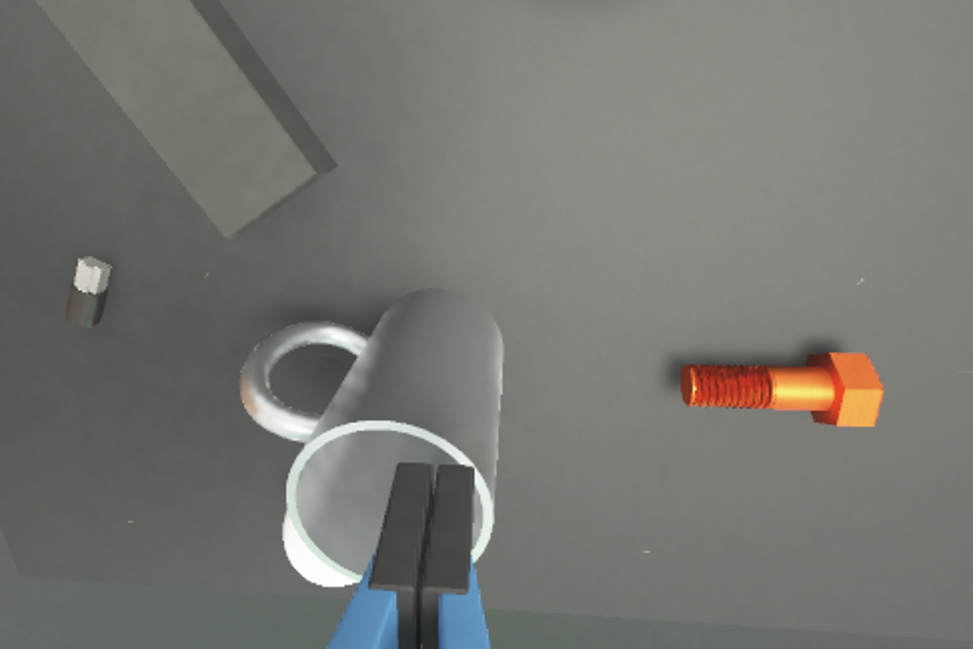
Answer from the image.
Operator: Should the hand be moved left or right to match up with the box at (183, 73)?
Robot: Left.
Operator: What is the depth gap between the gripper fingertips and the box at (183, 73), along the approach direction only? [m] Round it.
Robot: 0.12 m.
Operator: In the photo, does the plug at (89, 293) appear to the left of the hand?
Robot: Yes.
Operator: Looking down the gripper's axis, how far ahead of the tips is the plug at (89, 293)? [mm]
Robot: 136 mm.
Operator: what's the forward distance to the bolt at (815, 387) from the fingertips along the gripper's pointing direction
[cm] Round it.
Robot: 11 cm.
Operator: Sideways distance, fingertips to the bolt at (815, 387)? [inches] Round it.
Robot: Right 6 in.
